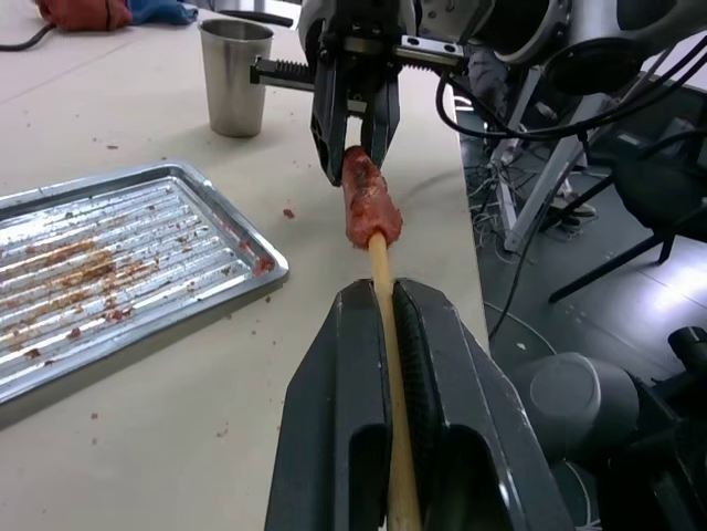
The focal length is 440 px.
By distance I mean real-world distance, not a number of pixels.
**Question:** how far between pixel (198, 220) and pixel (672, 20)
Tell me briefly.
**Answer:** About 0.319 meters, straight-line.

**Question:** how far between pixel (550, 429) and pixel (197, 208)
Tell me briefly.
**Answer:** About 0.334 meters, straight-line.

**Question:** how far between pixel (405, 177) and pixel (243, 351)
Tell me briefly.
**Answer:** About 0.225 meters, straight-line.

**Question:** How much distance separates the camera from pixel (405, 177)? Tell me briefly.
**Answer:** I'd estimate 0.372 meters.

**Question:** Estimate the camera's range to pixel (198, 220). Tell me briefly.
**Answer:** I'd estimate 0.272 meters.

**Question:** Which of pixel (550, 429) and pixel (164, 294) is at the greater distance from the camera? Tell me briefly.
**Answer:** The farther one is pixel (550, 429).

